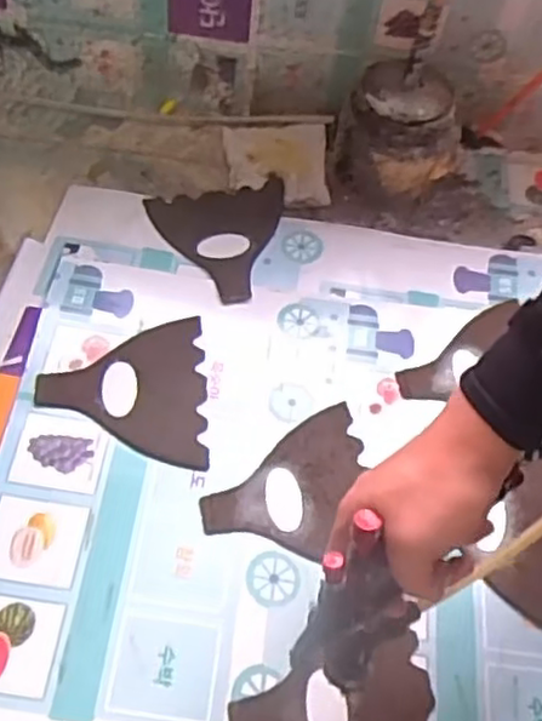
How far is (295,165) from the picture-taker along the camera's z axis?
781mm

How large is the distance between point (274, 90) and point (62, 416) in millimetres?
400

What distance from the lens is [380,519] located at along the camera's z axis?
1.396ft

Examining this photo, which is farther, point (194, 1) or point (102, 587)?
point (194, 1)

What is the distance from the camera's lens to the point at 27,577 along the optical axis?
0.57 metres

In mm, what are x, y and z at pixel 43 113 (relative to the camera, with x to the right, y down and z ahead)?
(-238, -259, 796)

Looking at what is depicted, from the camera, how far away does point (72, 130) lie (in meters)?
0.79

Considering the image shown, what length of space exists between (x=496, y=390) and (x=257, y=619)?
0.27 m

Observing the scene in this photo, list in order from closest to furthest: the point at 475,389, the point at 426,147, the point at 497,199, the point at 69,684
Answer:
the point at 475,389 < the point at 69,684 < the point at 426,147 < the point at 497,199

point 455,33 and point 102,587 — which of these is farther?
point 455,33

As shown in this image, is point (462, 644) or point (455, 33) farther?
point (455, 33)

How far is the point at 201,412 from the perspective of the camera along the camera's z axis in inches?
25.61

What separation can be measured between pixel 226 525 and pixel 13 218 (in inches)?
13.96

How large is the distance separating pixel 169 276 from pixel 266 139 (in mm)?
195

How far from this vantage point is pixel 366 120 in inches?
27.19

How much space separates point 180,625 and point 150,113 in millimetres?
506

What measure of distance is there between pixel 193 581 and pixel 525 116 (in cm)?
56.3

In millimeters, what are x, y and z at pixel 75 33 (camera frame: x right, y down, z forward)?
(-196, -329, 758)

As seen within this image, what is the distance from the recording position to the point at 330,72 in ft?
2.53

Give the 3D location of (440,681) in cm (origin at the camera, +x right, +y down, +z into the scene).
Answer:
(11.7, 21.9, 56.6)

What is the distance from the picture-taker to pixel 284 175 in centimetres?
77.4

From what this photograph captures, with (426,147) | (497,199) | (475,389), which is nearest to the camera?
(475,389)

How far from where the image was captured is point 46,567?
0.57 m
